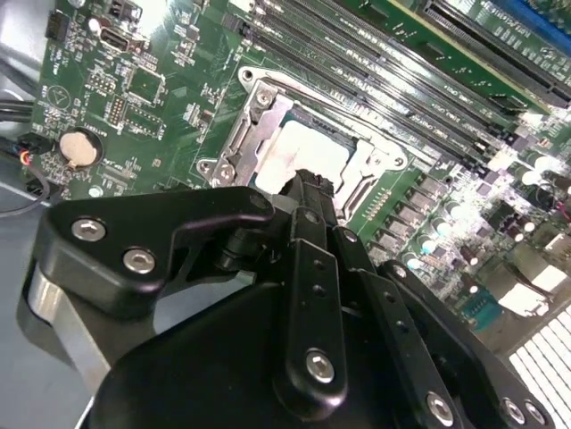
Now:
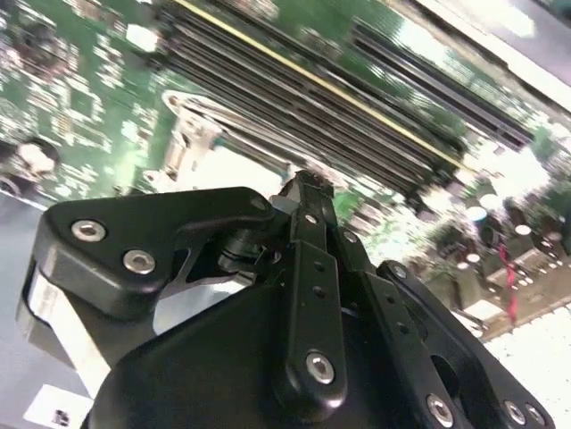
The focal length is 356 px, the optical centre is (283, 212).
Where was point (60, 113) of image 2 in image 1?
[117, 98]
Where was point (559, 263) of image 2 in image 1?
out of view
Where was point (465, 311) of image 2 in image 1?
[531, 283]
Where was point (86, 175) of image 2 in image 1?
[127, 171]
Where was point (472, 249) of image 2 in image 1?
[526, 219]
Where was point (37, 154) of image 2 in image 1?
[81, 143]
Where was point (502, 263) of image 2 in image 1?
[555, 230]
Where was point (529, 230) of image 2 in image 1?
out of view
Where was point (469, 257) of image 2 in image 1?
[525, 227]
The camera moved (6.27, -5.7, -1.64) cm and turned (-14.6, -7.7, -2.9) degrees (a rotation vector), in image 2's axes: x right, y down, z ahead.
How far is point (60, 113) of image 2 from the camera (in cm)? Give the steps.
Match in image 1: (117, 98)
Lens distortion: small
Corrected for the turn = (117, 98) rotated by (14.6, 7.7, 2.9) degrees = (164, -12)
Disparity in y = -12 - 113 = -125 px
Pixels from centre = -12 - 212 = -224 px
Depth = (focal length × move down - pixels from centre × move ahead) / disparity = (356 × (-5.7) - (-224) × (-1.64)) / (-125) = (-2029.2 - 367.36) / (-125) = -2396.56 / (-125) = 19.2 cm
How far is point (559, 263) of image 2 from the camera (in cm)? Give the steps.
Match in image 1: out of view, so can't triangulate
Depth by eye ≈ 17.9 cm
